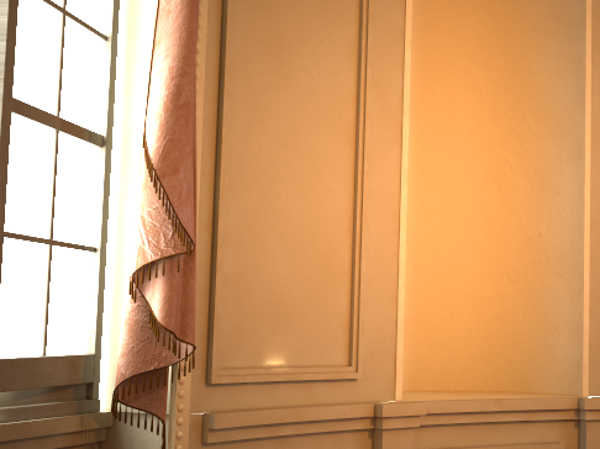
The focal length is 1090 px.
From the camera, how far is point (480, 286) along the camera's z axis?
15.3 ft

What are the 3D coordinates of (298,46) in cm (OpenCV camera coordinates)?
(0, -59, 367)

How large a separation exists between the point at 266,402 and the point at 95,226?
2.53ft

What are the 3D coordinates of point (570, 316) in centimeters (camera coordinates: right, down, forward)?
(112, 38, 446)

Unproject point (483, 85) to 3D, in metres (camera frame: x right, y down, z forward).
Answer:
(0.80, -0.61, 4.75)

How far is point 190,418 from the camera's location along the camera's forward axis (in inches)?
128

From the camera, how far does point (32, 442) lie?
3.00 meters

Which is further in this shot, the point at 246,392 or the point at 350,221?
the point at 350,221

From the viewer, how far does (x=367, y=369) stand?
151 inches

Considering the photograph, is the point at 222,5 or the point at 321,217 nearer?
the point at 222,5

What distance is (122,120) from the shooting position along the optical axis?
338 centimetres

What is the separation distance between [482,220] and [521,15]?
3.03 feet

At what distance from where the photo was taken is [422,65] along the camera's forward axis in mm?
4667

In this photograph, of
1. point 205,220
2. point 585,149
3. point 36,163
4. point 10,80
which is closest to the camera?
point 10,80

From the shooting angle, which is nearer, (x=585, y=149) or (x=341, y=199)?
(x=341, y=199)

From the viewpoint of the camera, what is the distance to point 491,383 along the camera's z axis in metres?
4.62

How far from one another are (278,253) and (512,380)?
5.02ft

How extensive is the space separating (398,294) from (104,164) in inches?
47.4

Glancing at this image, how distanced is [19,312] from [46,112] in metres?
0.53

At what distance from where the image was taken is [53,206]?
3.02 meters

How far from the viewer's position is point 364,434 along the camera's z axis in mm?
3815

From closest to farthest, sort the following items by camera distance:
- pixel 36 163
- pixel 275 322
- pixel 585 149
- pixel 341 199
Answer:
pixel 36 163
pixel 275 322
pixel 341 199
pixel 585 149

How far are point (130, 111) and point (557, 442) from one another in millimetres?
2169
